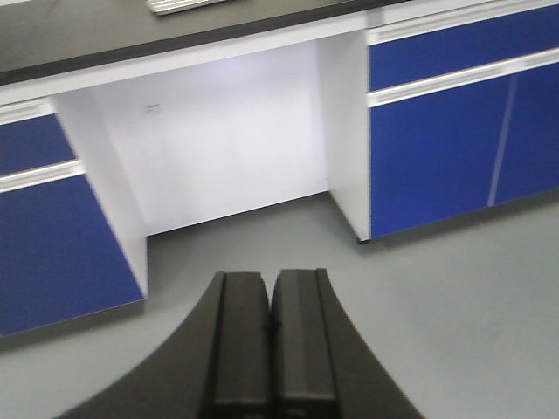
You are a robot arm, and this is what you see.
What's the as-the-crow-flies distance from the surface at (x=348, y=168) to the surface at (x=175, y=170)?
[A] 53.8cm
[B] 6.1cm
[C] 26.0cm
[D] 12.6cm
[A] 53.8cm
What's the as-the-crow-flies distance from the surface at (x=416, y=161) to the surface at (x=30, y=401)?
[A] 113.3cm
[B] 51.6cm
[A] 113.3cm
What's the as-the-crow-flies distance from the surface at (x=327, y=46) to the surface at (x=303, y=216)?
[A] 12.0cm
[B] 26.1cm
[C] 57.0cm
[C] 57.0cm
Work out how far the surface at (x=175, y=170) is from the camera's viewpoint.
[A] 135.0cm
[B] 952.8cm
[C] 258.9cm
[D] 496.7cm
[A] 135.0cm
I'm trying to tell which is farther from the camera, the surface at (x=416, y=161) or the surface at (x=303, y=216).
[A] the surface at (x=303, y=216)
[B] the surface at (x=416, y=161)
[A] the surface at (x=303, y=216)
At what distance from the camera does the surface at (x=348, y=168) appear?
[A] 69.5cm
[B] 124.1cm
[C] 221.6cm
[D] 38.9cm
[B] 124.1cm
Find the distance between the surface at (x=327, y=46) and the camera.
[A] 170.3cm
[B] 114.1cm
[B] 114.1cm
